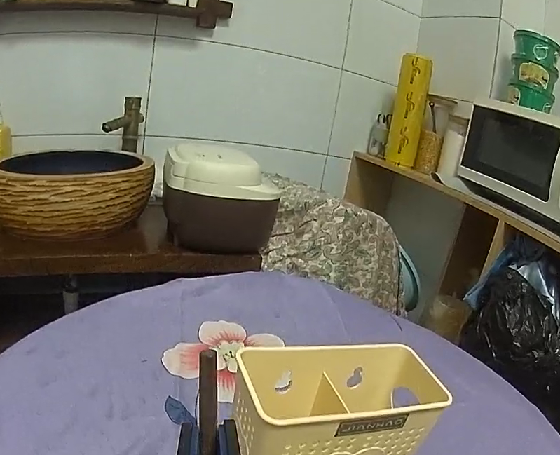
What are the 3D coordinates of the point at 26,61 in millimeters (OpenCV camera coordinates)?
(-636, -486, 954)

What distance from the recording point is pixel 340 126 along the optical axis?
140.8 cm

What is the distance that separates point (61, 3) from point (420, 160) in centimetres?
108.8

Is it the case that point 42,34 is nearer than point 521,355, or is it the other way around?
point 521,355

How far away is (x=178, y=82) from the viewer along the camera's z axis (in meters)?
1.153

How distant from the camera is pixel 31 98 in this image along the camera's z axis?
99.0cm

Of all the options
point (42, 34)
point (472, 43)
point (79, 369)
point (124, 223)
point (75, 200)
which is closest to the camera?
point (79, 369)

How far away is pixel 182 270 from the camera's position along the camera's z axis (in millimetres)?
828

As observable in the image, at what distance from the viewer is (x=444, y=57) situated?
1.306 metres

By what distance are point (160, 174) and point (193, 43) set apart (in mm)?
396

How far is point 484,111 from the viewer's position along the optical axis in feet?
3.508

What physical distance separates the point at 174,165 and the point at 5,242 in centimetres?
37.5

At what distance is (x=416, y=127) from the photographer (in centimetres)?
126.0

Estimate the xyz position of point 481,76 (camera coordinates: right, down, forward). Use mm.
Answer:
(623, -487, 1168)

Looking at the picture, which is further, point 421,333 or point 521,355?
point 521,355

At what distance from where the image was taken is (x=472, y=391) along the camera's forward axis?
0.539m

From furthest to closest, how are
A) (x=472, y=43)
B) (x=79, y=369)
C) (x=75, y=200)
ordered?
(x=472, y=43), (x=75, y=200), (x=79, y=369)

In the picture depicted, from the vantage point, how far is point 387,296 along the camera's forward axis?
1.068 m

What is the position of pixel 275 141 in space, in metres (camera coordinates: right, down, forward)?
(-0.008, -0.270, 1.331)

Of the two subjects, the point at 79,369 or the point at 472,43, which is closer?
the point at 79,369

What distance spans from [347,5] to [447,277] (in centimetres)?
91.0

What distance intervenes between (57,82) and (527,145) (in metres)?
1.204

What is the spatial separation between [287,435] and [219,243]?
0.635 m
